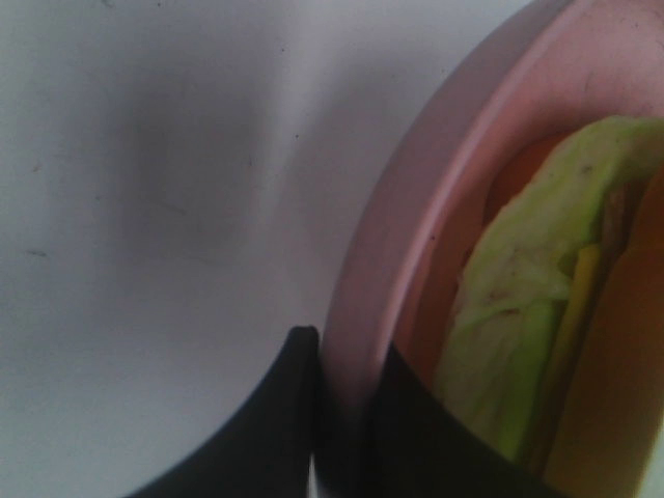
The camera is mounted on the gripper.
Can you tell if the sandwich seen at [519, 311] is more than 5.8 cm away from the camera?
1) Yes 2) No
1

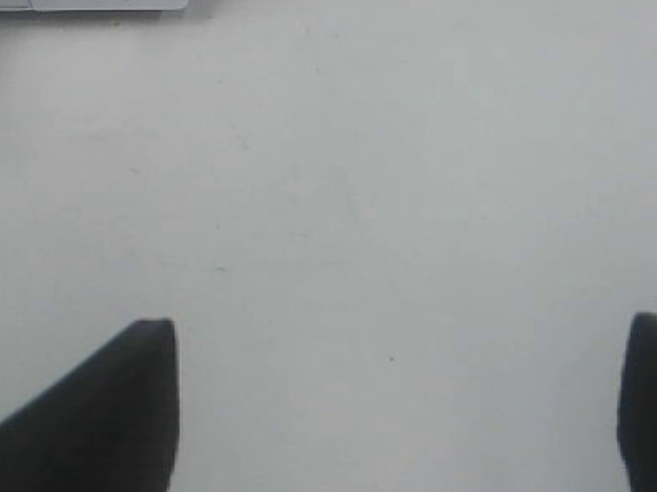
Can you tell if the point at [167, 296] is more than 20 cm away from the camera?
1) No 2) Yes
2

